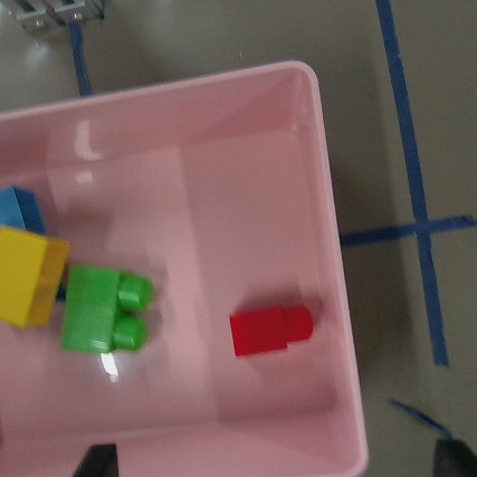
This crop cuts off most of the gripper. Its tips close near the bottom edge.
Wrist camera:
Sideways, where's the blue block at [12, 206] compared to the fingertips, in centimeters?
Maybe 18 centimeters left.

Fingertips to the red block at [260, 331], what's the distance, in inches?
Looks like 8 inches.

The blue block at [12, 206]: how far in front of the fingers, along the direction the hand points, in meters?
About 0.24 meters.

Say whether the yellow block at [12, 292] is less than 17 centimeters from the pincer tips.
No.

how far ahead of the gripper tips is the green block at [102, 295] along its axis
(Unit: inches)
Close to 9 inches.

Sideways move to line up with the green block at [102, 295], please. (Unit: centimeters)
Best guess: 11 centimeters left.

